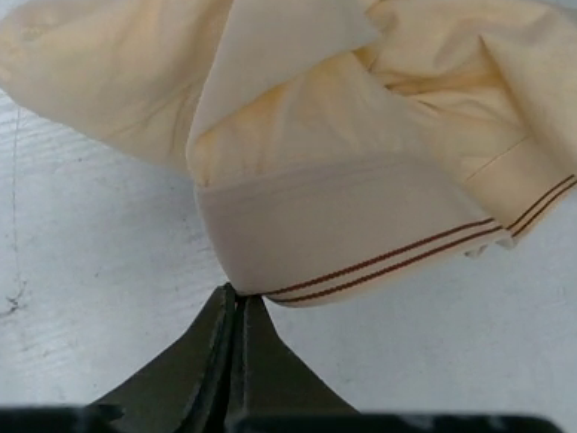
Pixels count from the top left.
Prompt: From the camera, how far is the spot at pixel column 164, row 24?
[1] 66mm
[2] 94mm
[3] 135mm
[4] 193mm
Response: [4]

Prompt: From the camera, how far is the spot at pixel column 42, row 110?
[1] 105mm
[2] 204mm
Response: [2]

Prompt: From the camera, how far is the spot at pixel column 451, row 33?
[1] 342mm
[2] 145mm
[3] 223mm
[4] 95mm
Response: [3]

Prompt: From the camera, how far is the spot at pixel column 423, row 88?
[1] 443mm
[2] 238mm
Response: [2]

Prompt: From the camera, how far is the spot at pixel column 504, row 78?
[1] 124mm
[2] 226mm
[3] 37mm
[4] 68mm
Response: [2]

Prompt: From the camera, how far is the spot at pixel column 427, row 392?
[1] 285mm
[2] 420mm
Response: [1]

